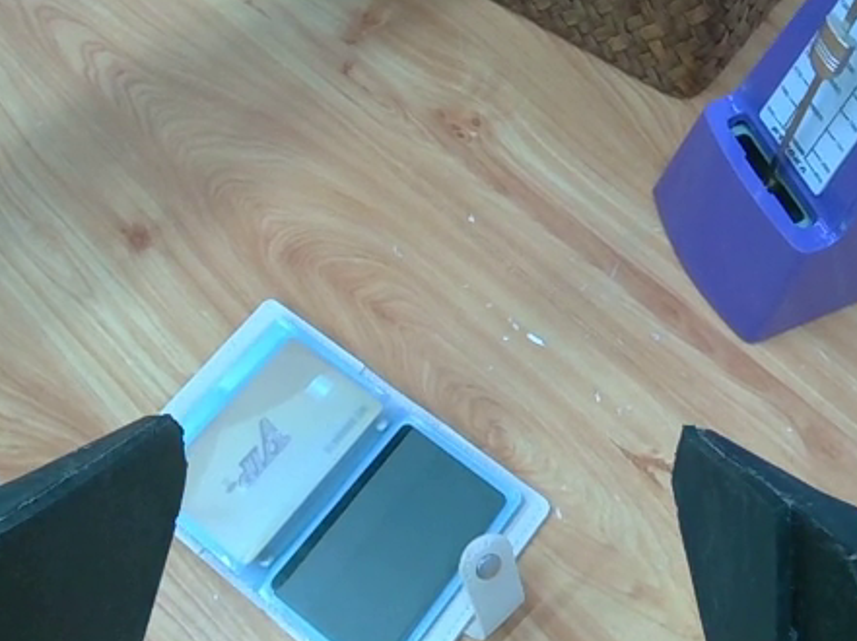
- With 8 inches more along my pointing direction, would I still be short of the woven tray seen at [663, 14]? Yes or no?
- yes
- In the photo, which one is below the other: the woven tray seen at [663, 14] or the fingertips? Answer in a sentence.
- In the photo, the fingertips are below the woven tray seen at [663, 14].
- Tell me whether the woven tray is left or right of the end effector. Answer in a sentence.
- To reach the woven tray, the hand has to go right.
